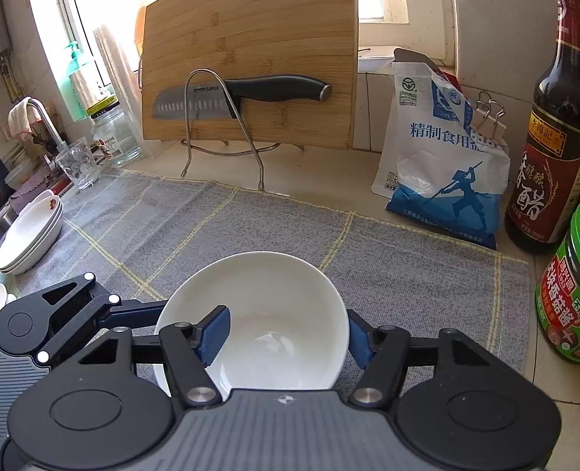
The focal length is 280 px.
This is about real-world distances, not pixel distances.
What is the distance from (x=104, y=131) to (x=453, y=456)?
0.646 m

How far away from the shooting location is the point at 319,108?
25.6cm

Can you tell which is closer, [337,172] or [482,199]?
[482,199]

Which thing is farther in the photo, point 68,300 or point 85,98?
point 85,98

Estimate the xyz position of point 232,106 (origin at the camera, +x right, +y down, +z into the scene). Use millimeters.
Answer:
(-64, -145, 289)

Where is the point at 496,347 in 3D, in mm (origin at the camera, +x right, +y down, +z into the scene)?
(147, 77, 148)

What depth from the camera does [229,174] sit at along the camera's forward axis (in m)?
0.369

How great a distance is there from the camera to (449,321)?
0.172 metres

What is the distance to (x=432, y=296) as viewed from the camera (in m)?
0.190

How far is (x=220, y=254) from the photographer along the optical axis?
0.264m

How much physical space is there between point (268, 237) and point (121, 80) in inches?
17.15

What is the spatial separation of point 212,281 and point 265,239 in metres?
0.110

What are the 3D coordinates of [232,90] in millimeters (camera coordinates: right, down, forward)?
(-63, -162, 280)

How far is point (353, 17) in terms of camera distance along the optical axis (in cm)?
20.5

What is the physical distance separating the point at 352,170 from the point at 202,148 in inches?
11.00

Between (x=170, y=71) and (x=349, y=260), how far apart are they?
1.185ft

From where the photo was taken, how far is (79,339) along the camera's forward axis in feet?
0.388

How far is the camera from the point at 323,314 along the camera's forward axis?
0.137 meters

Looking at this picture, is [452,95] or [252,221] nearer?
[452,95]

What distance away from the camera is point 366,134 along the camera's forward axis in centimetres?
34.9

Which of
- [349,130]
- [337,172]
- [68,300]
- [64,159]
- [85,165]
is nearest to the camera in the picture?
[68,300]

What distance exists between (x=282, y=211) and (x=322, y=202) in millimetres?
42

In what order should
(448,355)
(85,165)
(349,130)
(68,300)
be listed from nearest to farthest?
(448,355)
(68,300)
(349,130)
(85,165)
